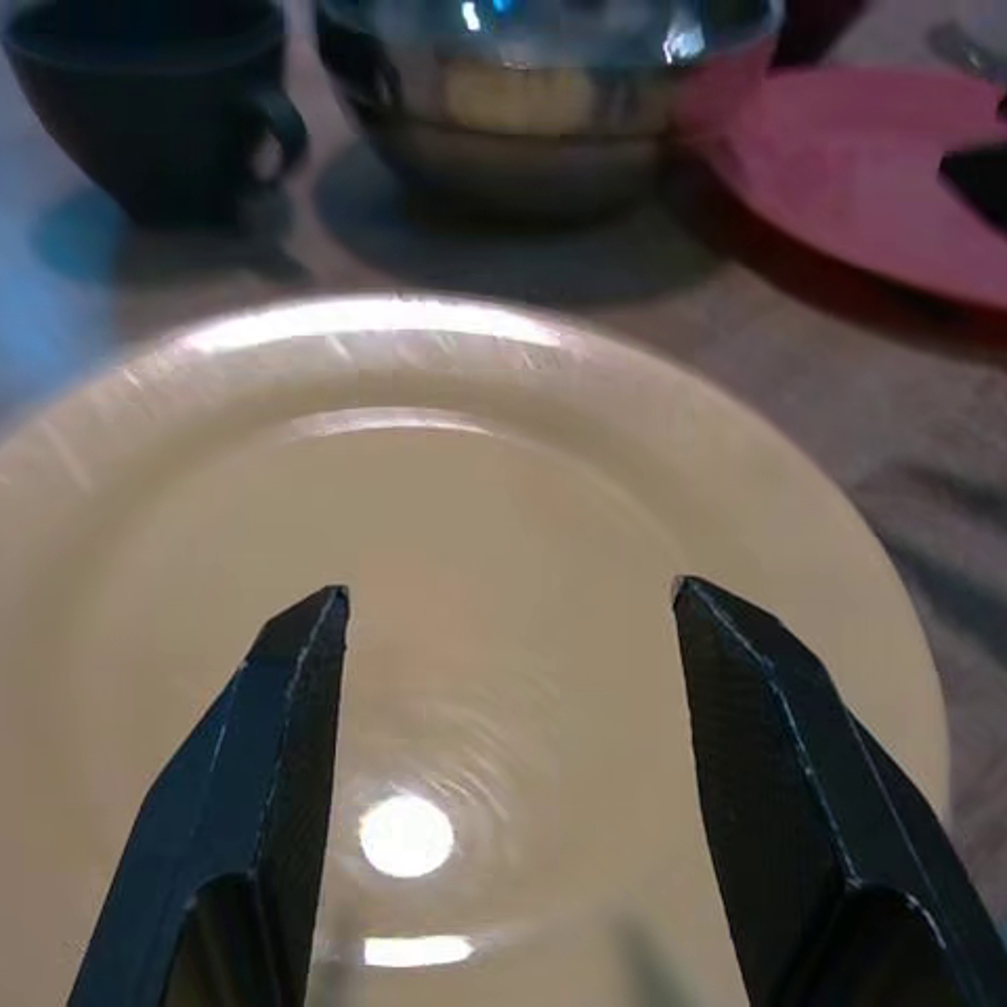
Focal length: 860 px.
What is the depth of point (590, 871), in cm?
14.8
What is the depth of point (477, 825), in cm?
15.4
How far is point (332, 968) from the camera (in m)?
0.139
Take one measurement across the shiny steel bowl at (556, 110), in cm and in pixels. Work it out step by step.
Real size: about 13.6 cm
Endpoints: (347, 110), (735, 110)
Apparent size = 735 - 347 = 388 px
